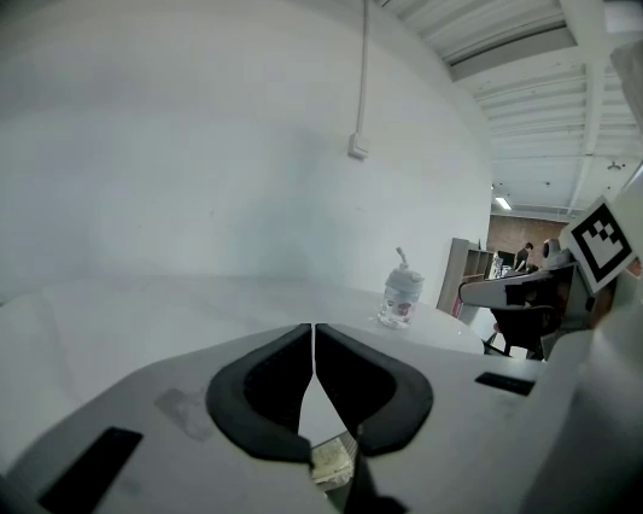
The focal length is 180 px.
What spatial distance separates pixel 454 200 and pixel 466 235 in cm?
38.7

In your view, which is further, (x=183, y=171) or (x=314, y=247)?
(x=314, y=247)

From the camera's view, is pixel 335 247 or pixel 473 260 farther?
pixel 473 260

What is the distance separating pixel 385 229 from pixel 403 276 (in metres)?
0.456

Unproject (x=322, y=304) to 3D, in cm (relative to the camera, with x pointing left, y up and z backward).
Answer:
(-0.5, -14.6, -55.4)

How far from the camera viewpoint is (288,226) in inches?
24.75

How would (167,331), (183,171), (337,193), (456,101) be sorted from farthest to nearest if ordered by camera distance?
(456,101) > (337,193) > (183,171) > (167,331)

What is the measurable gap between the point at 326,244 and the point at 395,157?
21.69 inches

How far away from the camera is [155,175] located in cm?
38.8

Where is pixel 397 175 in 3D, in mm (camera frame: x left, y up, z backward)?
(-378, 391, -807)

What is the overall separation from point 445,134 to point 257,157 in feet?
4.064

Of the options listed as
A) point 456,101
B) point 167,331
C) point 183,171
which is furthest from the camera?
point 456,101

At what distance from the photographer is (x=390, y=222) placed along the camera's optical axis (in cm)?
84.6

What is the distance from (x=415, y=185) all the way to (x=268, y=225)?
794 millimetres

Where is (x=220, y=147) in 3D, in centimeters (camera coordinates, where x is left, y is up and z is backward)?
(31.7, 34.0, -45.8)

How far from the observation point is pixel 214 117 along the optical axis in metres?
0.419

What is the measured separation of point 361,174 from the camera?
71.4 cm

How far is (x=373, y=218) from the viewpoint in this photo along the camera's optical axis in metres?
0.794

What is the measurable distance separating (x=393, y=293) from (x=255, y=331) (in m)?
0.336

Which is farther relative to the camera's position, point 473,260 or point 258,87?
point 473,260

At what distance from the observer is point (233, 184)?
509 millimetres

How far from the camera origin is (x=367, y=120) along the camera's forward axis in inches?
26.11

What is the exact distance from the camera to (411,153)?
2.709ft
